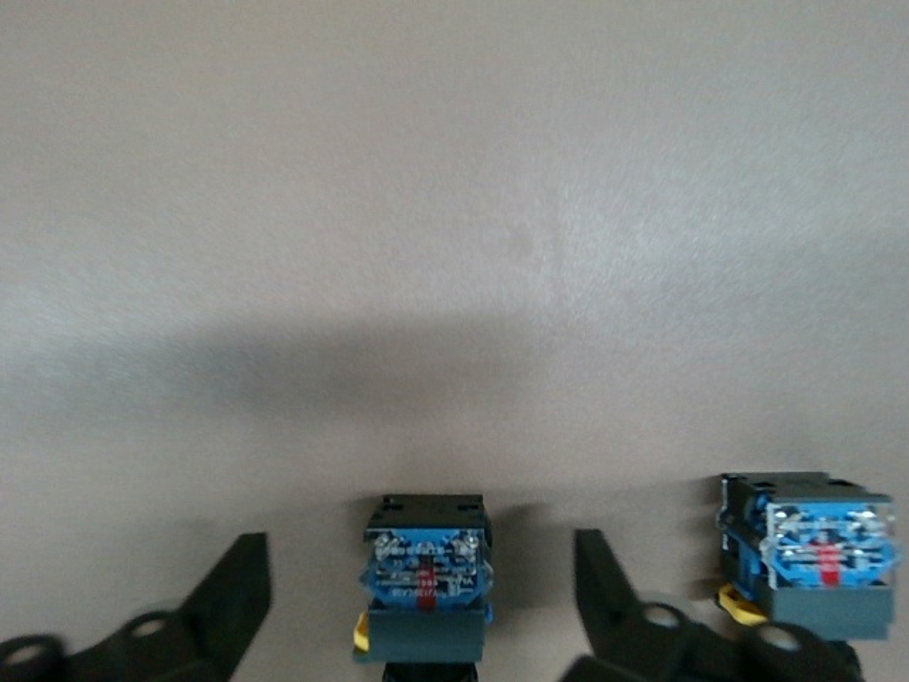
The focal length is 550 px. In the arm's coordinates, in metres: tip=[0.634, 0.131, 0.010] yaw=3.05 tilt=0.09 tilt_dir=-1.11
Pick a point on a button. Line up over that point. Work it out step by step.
Button: at (428, 576)
Where the gripper would land: (421, 543)
Offset right in the image ≈ 0.003 m
Offset up in the image ≈ -0.003 m
Image right, in the arm's axes = (cos(yaw), sin(yaw)) = (cos(3.05), sin(3.05)) = (-0.996, 0.091)
Image up, in the arm's axes = (-sin(yaw), cos(yaw)) = (-0.091, -0.996)
Move = offset right × image right + offset up × image up = 0.003 × (-0.996, 0.091) + (-0.003) × (-0.091, -0.996) = (-0.003, 0.003) m
Goal = tip + move = (0.634, 0.131) + (-0.003, 0.003) = (0.631, 0.134) m
Length of the move = √((-0.003)² + 0.003²) = 0.004 m
Lined up before moving (within 0.02 m)? 0.004 < 0.02, so yes
